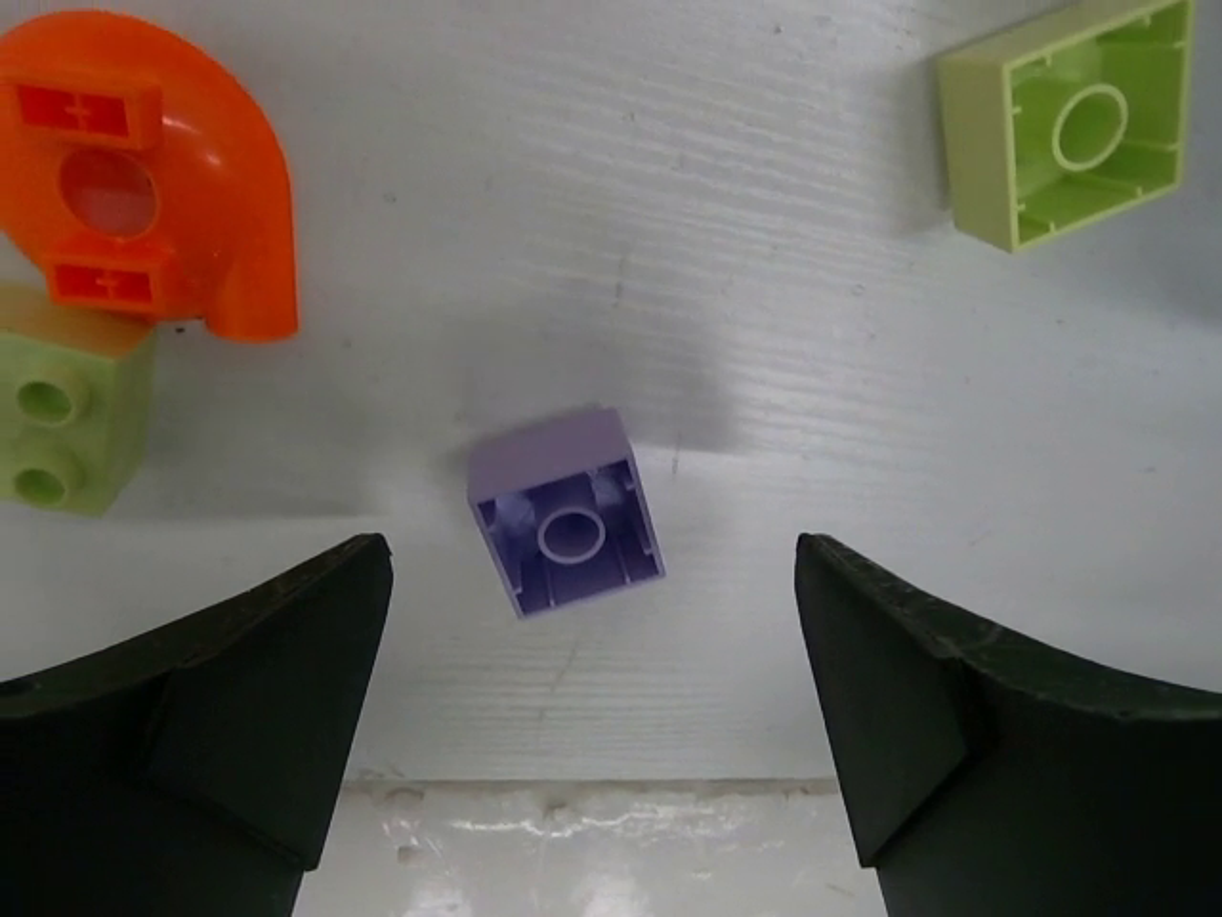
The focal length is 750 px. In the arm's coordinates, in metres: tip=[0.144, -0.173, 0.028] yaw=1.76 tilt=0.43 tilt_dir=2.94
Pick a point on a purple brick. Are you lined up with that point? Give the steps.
Purple brick: at (554, 488)
Going straight down, the gripper lands at: (587, 550)
Gap right in the picture: about -0.006 m
Gap up in the picture: about 0.013 m
Picture right, in the arm's axes = (cos(yaw), sin(yaw)) = (cos(1.76), sin(1.76)) = (-0.188, 0.982)
Picture up, in the arm's axes = (-sin(yaw), cos(yaw)) = (-0.982, -0.188)
Move = gap right * picture right + gap up * picture up = -0.006 * (-0.188, 0.982) + 0.013 * (-0.982, -0.188) = (-0.012, -0.008) m
Goal = tip + move = (0.144, -0.173) + (-0.012, -0.008) = (0.132, -0.181) m
Distance to move = sqrt((-0.012)^2 + (-0.008)^2) = 0.014 m
Lined up (within 0.02 m)? 0.014 < 0.02, so yes
